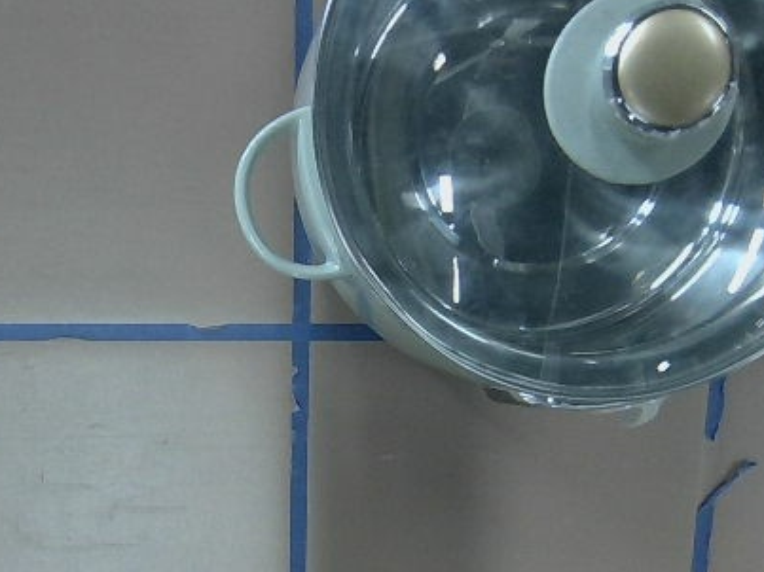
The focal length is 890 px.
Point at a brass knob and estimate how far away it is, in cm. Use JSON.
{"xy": [673, 61], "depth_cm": 29.3}
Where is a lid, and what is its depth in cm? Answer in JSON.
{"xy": [552, 237], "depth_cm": 44.1}
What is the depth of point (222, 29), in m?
0.48
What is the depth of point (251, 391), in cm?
51.1
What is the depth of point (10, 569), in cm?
53.1
